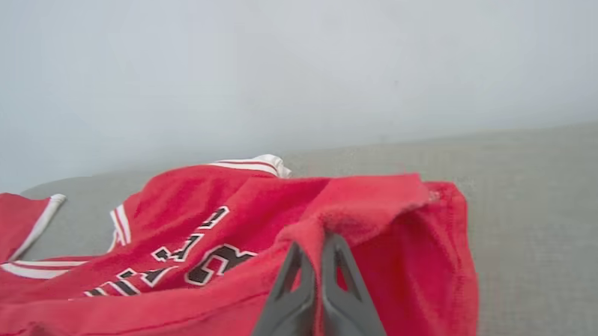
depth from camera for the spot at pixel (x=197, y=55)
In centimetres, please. 55.3
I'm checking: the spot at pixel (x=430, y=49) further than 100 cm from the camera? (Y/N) N
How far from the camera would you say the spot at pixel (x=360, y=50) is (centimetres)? 49.3
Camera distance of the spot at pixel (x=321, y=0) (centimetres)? 46.5
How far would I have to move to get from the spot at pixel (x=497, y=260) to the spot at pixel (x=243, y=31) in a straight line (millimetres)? 420
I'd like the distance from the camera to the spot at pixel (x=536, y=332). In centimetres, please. 20.7
